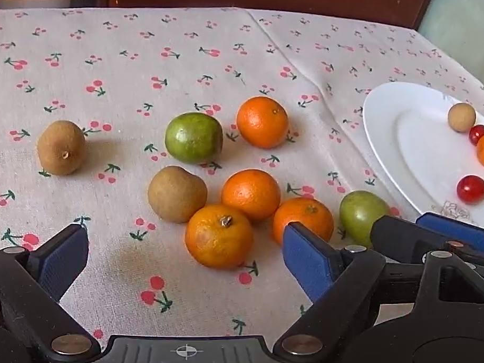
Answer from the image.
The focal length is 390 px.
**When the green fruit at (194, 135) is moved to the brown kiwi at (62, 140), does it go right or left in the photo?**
Left

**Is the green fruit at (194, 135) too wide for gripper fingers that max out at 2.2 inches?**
Nope

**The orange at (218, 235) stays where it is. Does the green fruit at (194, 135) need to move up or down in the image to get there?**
Down

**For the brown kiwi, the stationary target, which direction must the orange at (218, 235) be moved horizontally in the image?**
Left

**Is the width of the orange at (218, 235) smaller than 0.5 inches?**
Nope

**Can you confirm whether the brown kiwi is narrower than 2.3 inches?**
Yep

